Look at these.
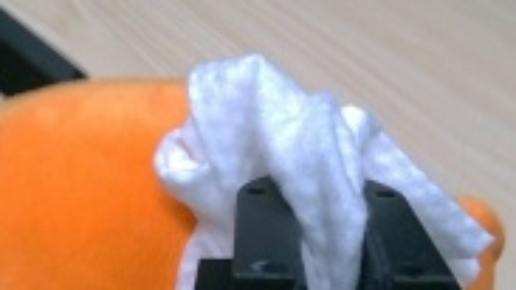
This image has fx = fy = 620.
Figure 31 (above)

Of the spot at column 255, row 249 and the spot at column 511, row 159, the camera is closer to the spot at column 255, row 249.
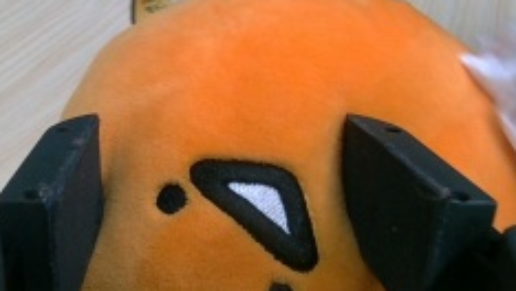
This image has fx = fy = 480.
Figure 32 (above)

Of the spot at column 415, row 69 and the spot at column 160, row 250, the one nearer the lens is the spot at column 160, row 250.
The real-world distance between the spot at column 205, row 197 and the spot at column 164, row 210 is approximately 0.8 cm.
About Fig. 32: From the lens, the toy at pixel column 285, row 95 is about 9.4 cm away.
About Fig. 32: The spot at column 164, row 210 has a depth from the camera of 8.5 cm.
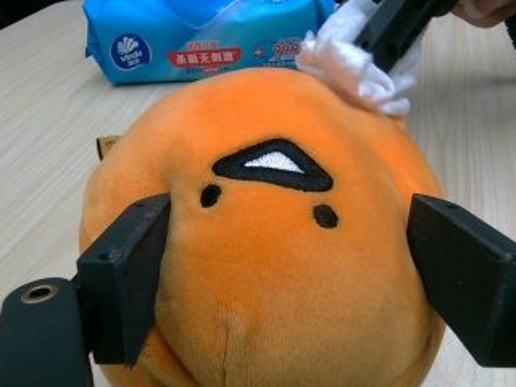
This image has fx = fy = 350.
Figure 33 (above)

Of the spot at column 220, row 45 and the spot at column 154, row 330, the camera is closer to the spot at column 154, row 330.
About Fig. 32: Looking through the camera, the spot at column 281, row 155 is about 9.2 cm away.
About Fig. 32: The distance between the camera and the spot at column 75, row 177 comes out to 7.5 cm.
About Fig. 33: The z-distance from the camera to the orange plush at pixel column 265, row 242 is 7.6 cm.
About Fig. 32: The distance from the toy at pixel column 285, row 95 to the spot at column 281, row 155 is 1.2 cm.
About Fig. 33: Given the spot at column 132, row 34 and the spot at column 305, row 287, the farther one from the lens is the spot at column 132, row 34.
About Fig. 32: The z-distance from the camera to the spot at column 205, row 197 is 8.6 cm.
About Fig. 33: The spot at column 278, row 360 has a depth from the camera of 6.6 cm.
